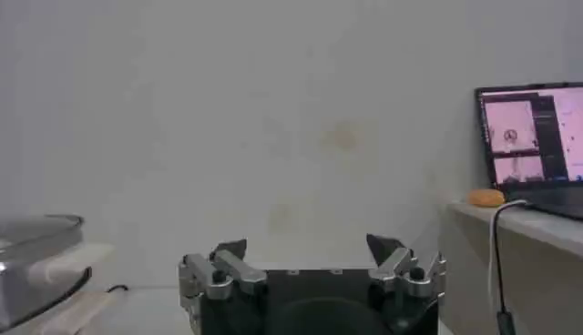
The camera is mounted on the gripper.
Between point (413,91) and point (565,211), the one closer to the camera is point (565,211).
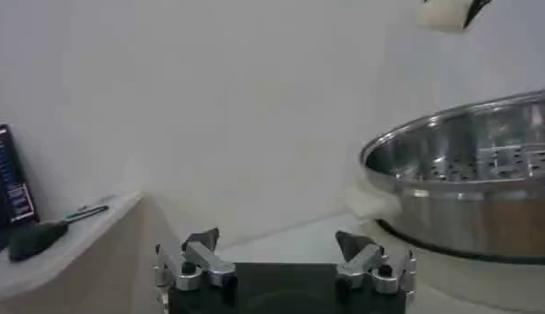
Between point (11,301) and point (530,266), the one closer to the camera is point (530,266).
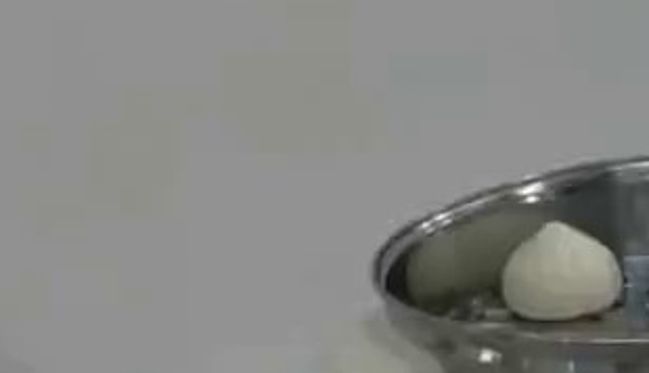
Between point (507,256) and point (183,265), the one closer to the camera is point (507,256).
